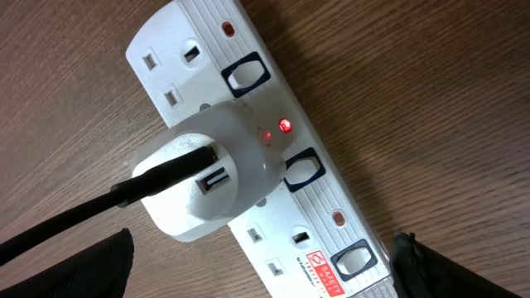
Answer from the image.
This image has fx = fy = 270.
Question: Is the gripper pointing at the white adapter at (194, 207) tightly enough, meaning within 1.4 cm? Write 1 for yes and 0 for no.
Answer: 0

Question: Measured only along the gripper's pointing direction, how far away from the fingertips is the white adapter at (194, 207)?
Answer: 2.0 cm ahead.

